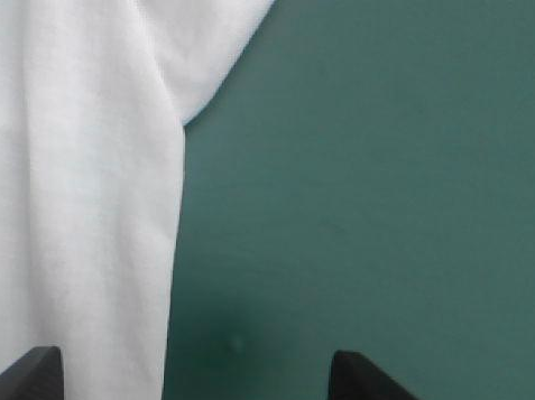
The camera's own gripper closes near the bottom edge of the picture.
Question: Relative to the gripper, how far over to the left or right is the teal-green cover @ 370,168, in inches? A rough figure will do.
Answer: 2 inches right

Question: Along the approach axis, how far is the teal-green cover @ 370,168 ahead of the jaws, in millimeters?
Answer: around 82 millimeters

